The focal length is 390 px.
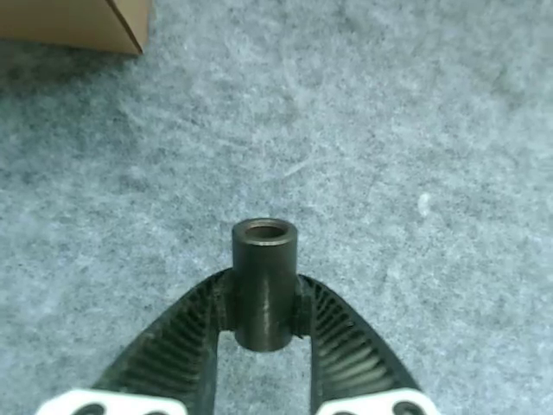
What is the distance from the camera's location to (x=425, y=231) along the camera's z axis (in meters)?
0.159

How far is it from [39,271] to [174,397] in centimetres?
9.9

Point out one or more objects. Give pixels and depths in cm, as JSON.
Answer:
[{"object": "dark sleeve", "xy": [263, 259], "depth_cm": 10.4}]

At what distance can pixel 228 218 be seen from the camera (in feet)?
0.501

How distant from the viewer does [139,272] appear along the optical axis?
0.149 meters

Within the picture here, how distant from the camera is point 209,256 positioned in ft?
0.496

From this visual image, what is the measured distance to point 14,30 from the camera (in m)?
0.140

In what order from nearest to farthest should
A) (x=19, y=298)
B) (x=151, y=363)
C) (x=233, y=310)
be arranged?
(x=151, y=363) < (x=233, y=310) < (x=19, y=298)

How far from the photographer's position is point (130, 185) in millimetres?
150

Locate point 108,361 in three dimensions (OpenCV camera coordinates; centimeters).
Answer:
(-6.6, 5.8, 14.6)

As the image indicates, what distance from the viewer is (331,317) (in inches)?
4.04

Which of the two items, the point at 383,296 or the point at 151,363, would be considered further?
the point at 383,296

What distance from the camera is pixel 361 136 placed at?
159 mm

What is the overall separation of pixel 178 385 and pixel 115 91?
0.385 feet

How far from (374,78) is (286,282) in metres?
0.098

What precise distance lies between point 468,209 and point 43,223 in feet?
0.548

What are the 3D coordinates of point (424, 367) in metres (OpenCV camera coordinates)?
(0.055, 0.064, 0.156)

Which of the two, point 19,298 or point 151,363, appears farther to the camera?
point 19,298
